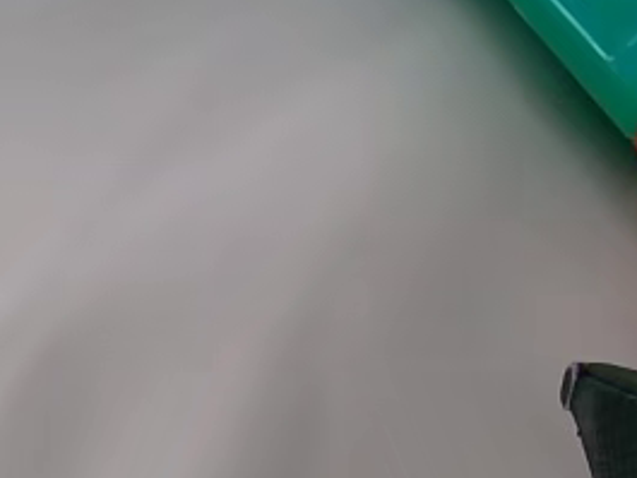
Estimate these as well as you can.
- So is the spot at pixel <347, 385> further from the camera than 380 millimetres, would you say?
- No.
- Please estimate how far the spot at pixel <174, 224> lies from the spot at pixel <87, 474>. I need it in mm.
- Around 57 millimetres.
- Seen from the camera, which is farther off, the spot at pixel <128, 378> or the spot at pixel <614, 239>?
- The spot at pixel <614, 239>.
